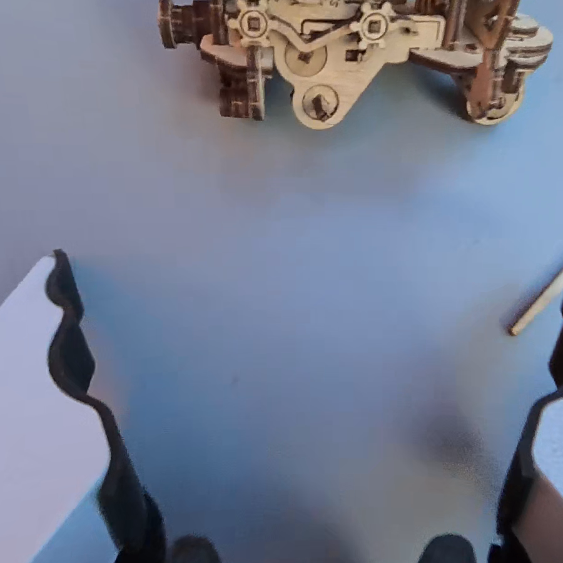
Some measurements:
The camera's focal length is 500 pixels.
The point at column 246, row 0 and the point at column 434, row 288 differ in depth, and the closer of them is the point at column 246, row 0.
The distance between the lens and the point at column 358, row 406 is 0.141 m.
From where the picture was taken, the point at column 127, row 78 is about 0.169 m away.
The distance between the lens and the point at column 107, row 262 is 0.152 m.
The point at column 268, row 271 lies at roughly 0.152 m from the camera.
